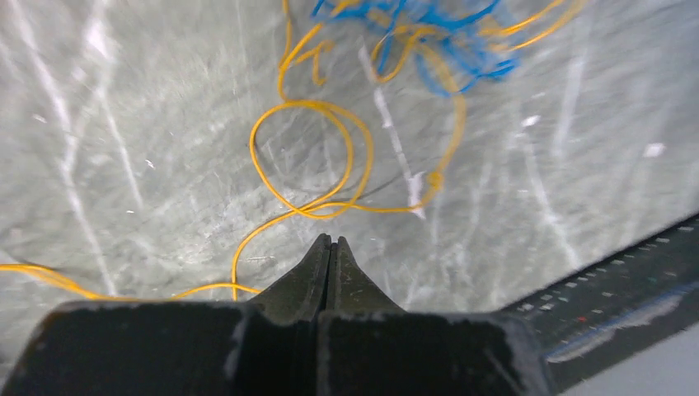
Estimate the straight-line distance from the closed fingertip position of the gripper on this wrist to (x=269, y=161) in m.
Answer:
0.071

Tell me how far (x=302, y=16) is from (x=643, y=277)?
0.330 metres

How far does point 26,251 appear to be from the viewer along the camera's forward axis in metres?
0.187

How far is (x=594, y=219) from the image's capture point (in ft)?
0.852

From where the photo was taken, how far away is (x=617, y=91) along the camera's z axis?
0.225 meters

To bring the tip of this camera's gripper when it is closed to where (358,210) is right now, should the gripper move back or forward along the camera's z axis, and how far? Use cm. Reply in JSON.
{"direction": "forward", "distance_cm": 6.9}

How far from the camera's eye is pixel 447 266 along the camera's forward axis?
24.8 centimetres

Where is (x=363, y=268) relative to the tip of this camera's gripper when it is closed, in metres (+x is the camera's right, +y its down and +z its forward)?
(0.016, 0.027, 0.085)

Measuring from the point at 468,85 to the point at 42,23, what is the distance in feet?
0.684

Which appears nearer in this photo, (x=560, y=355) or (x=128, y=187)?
(x=128, y=187)

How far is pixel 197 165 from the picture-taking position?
0.620 ft

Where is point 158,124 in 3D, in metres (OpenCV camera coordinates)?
(-0.095, -0.038, 0.178)

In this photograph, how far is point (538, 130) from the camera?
223 mm

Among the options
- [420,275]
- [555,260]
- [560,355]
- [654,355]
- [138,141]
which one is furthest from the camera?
[654,355]

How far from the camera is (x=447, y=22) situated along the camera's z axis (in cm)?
18.8

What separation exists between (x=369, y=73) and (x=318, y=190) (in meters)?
0.071

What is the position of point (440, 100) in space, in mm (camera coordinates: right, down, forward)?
(53, -57, 203)

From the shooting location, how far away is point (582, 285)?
0.281 meters

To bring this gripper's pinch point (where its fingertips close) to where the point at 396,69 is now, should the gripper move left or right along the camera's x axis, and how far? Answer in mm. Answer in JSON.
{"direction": "right", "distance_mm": 32}

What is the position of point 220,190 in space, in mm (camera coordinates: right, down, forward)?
(-71, -5, 196)

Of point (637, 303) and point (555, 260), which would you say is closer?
point (555, 260)

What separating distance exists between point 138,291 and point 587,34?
304 millimetres

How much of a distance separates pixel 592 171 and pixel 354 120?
0.567 ft

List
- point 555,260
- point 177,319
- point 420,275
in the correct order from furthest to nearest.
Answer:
1. point 555,260
2. point 420,275
3. point 177,319

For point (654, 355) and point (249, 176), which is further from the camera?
point (654, 355)

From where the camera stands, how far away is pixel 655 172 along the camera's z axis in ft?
0.839

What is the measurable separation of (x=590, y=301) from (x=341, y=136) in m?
0.252
